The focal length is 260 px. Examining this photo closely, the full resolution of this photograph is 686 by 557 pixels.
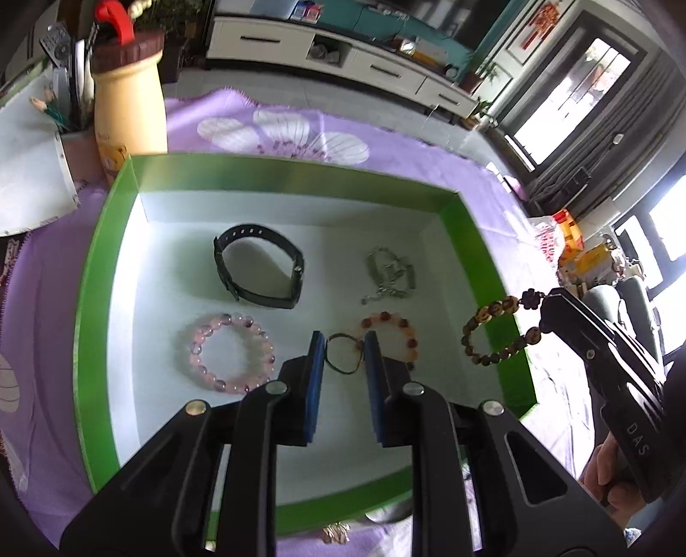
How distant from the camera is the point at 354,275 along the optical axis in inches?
8.78

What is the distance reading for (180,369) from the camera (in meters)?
0.137

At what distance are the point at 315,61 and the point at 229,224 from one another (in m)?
1.621

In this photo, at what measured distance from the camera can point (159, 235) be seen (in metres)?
0.171

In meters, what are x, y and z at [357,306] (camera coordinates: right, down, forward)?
(0.012, 0.028, 0.210)

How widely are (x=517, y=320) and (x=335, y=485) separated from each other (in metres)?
0.182

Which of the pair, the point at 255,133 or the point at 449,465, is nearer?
the point at 449,465

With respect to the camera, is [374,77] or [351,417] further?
[374,77]

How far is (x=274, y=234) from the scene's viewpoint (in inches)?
7.43

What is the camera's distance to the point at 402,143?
39.1cm

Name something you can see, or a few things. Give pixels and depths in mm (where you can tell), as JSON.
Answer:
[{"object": "white floor", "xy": [300, 94], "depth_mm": 1235}, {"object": "pale pink crystal bead bracelet", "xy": [227, 356]}, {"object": "crumpled silver chain bracelet", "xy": [390, 274]}, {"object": "black-strapped wristwatch", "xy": [260, 268], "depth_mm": 194}, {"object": "brown patterned wooden bead bracelet", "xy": [497, 330]}, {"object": "orange-and-red beaded bracelet", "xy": [392, 328]}]

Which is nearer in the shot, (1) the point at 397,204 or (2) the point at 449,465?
(2) the point at 449,465

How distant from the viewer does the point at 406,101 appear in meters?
1.649

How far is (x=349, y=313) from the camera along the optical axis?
204 mm

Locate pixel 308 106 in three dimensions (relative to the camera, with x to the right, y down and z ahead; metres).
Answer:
(-0.185, -0.875, 1.190)

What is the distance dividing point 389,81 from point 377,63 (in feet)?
0.580

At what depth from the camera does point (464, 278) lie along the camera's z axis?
0.736 feet

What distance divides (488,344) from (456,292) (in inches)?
2.35
